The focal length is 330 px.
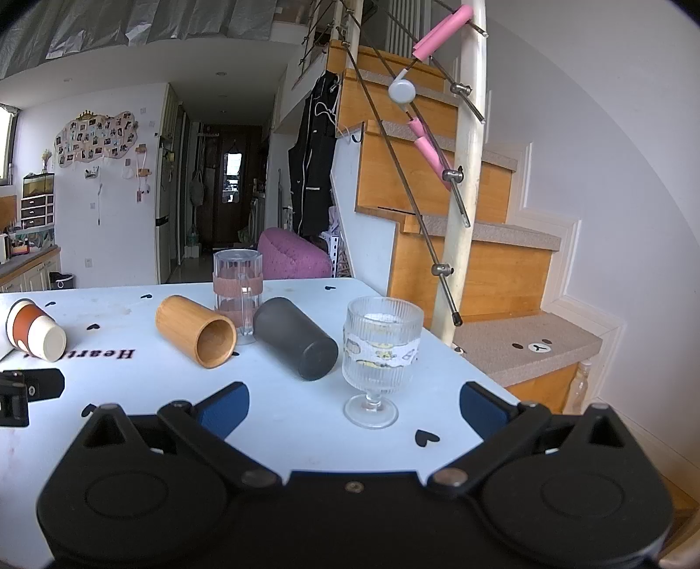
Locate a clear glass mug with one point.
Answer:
(237,288)

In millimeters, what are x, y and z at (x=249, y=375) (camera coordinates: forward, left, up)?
(382, 134, -89)

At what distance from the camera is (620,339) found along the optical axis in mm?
675

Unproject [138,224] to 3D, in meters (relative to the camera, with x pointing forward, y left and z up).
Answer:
(2.303, 1.894, 0.686)

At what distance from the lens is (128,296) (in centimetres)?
56.8

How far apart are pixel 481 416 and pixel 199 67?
2.78 meters

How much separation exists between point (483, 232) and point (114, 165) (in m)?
2.90

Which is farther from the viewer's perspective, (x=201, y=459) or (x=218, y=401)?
(x=218, y=401)

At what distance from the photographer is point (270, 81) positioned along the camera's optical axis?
2248 millimetres

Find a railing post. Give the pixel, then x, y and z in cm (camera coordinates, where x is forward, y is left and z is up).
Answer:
(470, 174), at (49.8, -19.0, 21.7)

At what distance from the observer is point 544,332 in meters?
0.74

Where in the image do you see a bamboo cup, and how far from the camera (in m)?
(194, 331), 0.352 m

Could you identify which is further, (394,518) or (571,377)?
(571,377)

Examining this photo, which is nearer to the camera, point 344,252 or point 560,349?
point 560,349

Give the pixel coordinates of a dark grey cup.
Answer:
(294, 336)

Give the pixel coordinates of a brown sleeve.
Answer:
(23, 321)

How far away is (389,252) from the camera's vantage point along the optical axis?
700 mm

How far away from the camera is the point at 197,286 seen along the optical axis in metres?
0.67

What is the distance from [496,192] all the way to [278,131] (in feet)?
6.72

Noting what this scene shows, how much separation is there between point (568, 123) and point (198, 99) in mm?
3320

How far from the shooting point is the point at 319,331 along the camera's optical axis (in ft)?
1.27

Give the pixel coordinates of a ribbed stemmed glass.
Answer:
(380, 356)

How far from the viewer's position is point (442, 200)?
91.2 centimetres
